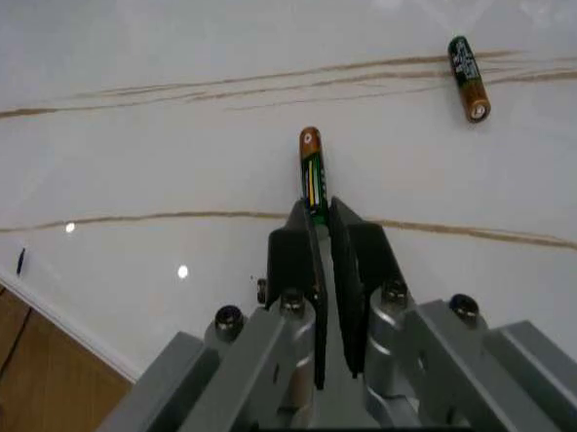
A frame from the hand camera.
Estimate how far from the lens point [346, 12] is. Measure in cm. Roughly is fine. ~19cm
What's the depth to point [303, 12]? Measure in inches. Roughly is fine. ~8in
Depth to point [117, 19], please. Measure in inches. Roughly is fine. ~9in
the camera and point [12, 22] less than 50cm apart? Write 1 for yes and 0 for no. 1
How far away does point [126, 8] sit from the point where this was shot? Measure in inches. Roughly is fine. ~9in
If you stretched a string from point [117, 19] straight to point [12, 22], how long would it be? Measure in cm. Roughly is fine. ~9cm
